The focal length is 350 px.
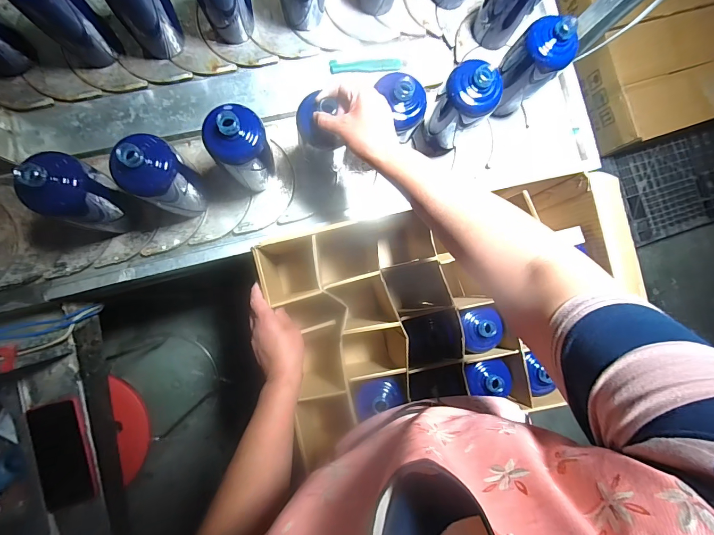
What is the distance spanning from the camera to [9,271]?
1.817 feet

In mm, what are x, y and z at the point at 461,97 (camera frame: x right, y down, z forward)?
(149, -244, 498)

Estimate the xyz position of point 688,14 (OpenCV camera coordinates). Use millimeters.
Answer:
(1003, -765, 1051)

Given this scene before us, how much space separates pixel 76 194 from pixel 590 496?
574mm

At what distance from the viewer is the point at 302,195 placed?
2.001ft

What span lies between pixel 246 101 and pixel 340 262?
333 mm

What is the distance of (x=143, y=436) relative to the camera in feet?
2.721

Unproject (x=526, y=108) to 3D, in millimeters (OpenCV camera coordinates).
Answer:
(324, -304, 665)

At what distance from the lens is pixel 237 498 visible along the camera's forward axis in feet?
1.128

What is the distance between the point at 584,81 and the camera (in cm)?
118.1

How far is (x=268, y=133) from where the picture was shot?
62.2 cm

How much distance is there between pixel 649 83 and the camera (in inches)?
46.03

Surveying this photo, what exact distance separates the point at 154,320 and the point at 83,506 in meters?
0.704

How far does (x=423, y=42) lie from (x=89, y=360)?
83.0 cm

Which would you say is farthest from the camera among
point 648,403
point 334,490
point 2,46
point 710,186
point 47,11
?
point 710,186

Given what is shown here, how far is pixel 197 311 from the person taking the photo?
47.94 inches

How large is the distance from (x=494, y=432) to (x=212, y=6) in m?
0.681

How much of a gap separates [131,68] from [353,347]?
2.071 feet

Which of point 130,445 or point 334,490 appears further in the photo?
point 130,445

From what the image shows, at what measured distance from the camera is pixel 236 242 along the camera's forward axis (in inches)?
23.52

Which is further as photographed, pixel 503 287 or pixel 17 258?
pixel 17 258

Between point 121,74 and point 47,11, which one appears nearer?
point 47,11

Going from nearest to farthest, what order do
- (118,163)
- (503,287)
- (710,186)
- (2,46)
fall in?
(503,287) < (118,163) < (2,46) < (710,186)
